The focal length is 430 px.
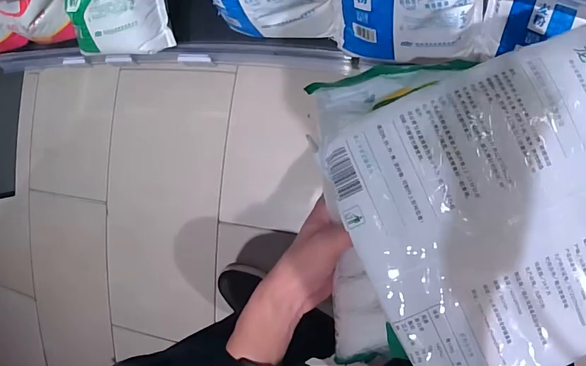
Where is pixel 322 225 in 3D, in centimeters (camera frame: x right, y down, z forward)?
(2.8, 3.9, 40.7)

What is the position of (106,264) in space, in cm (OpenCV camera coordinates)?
(-45.1, 17.2, 94.6)

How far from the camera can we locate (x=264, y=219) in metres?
0.862

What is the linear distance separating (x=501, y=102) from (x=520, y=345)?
180mm

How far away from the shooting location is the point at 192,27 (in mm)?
721

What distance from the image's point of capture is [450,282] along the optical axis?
11.21 inches

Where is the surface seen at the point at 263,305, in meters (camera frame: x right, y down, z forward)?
(-0.030, 0.112, 0.393)

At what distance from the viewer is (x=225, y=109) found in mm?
857

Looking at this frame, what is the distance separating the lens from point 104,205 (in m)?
0.933

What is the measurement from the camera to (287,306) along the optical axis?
1.304ft

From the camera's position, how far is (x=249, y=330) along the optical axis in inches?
15.35

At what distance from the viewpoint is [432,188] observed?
29.4cm

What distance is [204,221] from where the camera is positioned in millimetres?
883
